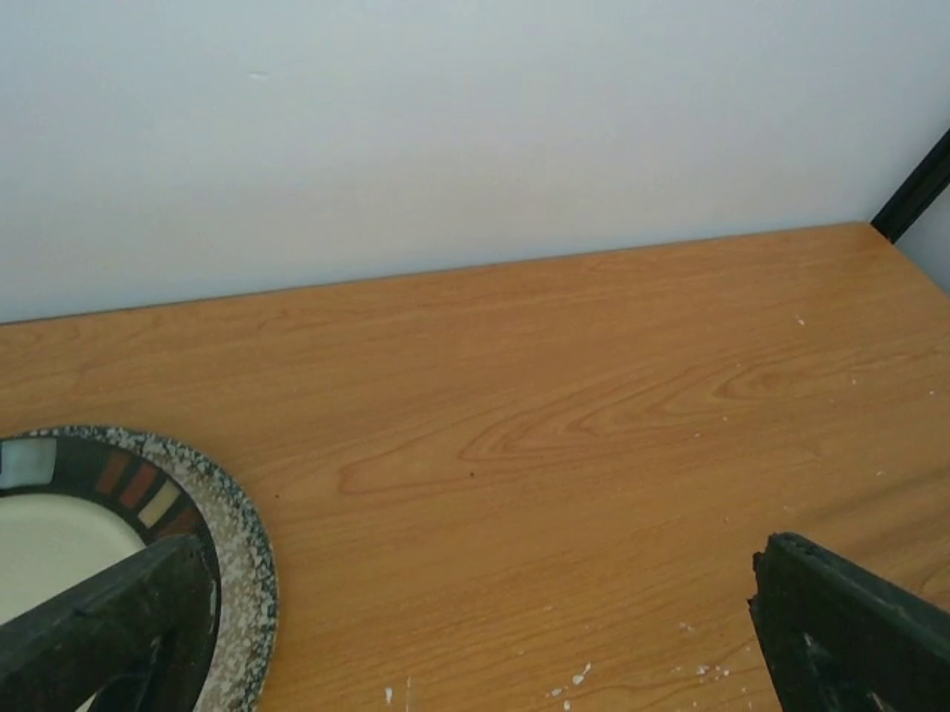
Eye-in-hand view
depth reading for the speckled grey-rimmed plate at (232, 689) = 317 millimetres
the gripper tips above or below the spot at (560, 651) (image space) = above
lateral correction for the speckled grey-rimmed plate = left
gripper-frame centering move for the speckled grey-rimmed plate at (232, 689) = left by 134 millimetres, then down by 227 millimetres
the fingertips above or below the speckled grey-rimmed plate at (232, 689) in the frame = above
